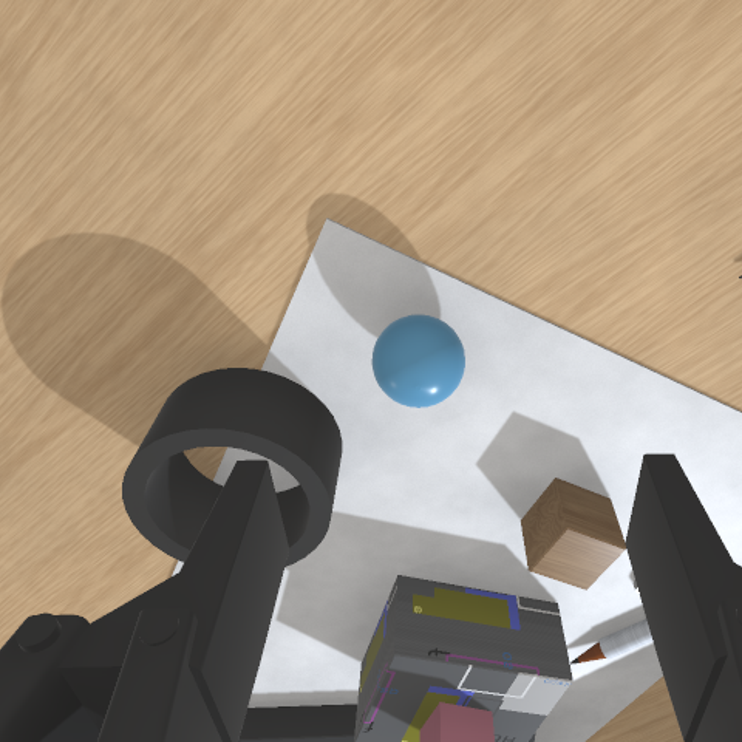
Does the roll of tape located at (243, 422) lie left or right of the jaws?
Left.
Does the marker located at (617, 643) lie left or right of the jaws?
Right.
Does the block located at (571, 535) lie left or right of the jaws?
Right.
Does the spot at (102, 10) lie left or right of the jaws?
Left.
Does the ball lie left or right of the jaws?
Left.
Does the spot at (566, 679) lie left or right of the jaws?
Right.
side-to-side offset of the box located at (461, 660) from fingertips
Right 0.3 cm.
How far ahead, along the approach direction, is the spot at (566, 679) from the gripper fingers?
12.8 cm.
